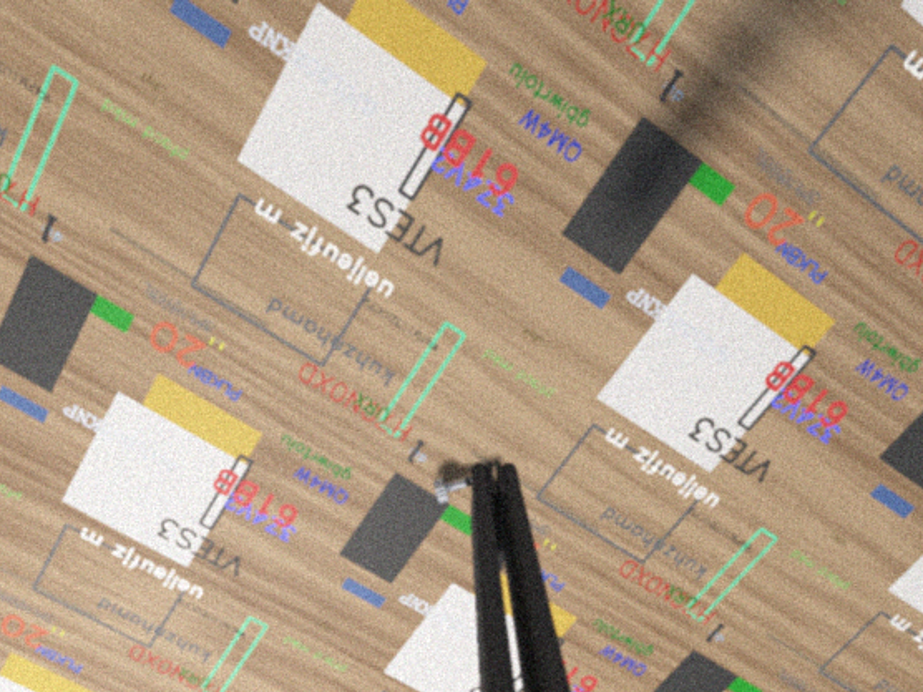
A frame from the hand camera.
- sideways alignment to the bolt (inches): 0.5 to the left
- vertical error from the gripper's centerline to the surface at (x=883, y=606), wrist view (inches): 4.3 down
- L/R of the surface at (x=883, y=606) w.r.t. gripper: right
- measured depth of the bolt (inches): 10.3
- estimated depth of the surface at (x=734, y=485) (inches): 10.5
